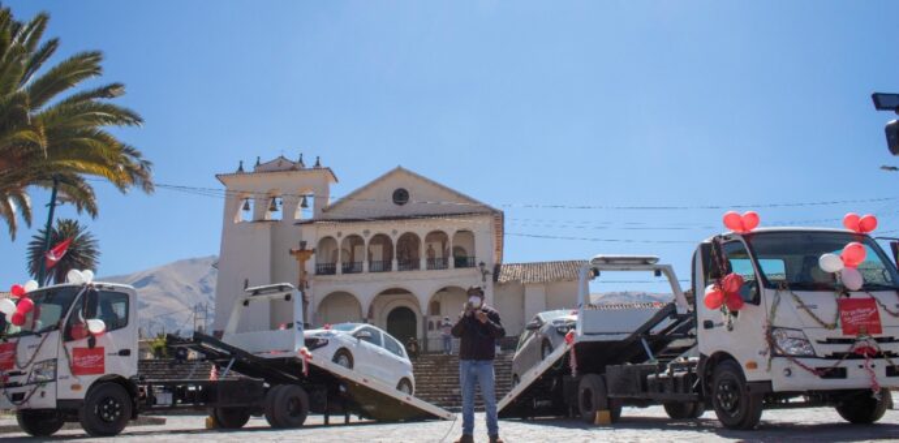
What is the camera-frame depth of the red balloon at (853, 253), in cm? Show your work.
Opposite edges: (840, 254), (866, 254)
Physical size parallel to the image plane ≈ 27.2 cm
Apparent size = 866 − 840 = 26 px
Focal length ≈ 830 px
Depth = focal length × physical size ÷ apparent size = 830 × 27.2 ÷ 26 = 868.3 cm
